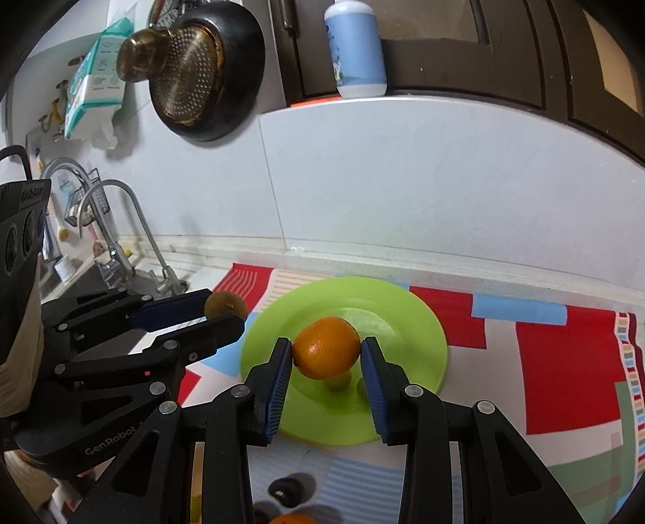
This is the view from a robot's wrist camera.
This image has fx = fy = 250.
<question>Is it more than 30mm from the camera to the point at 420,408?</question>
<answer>yes</answer>
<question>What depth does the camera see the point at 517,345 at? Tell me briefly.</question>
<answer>Approximately 221mm.</answer>
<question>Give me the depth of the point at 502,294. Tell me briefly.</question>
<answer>262mm or so.</answer>
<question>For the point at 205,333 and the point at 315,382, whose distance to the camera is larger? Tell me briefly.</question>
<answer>Looks like the point at 315,382.</answer>
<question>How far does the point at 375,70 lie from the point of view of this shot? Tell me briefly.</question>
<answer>Roughly 195mm from the viewpoint.</answer>
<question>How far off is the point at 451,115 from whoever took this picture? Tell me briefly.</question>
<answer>Approximately 186mm.</answer>
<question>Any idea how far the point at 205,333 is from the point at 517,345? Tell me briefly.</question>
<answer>Around 311mm.</answer>
